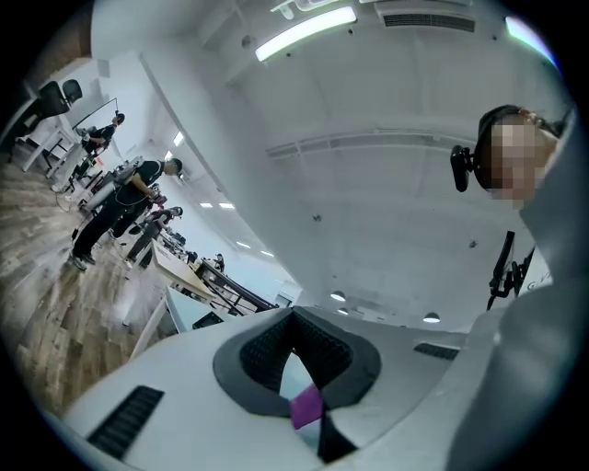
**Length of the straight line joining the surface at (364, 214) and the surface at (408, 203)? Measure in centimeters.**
About 95.8cm.

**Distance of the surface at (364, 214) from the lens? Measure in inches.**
About 116.4in.

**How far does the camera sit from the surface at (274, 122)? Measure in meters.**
About 2.150m.

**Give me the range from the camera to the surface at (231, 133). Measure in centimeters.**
About 205.0cm.

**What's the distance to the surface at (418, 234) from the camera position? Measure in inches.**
About 97.6in.

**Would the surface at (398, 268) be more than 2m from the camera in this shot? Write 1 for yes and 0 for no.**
1

